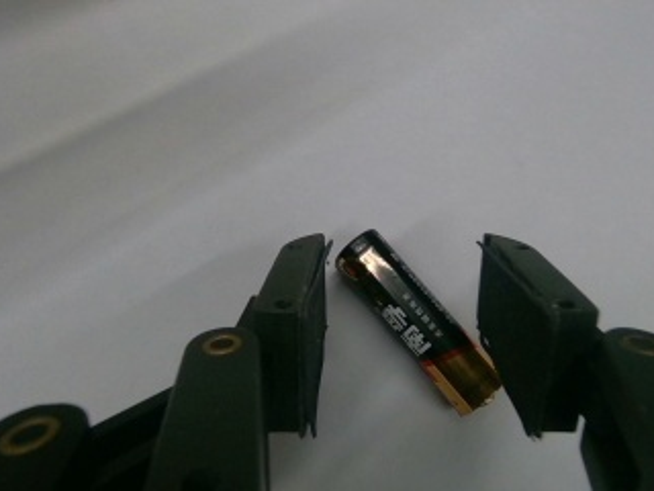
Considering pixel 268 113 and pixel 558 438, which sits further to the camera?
pixel 268 113

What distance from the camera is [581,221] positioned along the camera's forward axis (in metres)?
0.135

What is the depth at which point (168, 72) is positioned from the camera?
145 millimetres

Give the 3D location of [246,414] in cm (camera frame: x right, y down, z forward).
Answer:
(-1.0, 2.1, 5.5)

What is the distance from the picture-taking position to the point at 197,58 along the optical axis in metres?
0.148

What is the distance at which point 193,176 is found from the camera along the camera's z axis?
13.2cm

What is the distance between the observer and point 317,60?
5.97 inches

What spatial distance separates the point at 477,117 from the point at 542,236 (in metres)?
0.046

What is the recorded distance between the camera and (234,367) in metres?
0.063

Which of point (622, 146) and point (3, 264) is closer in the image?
point (3, 264)

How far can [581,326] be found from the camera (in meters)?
0.066

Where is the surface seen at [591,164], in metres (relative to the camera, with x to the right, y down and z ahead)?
(0.089, -0.027, 0.143)

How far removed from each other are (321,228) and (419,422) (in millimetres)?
58

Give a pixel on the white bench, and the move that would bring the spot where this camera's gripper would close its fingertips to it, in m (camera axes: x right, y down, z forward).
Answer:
[561,123], offset (0.064, -0.050, 0.036)

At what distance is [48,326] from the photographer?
0.373 ft

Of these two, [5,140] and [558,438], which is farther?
[5,140]

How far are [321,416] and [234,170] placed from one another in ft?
0.240

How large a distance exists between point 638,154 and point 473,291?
0.274 ft
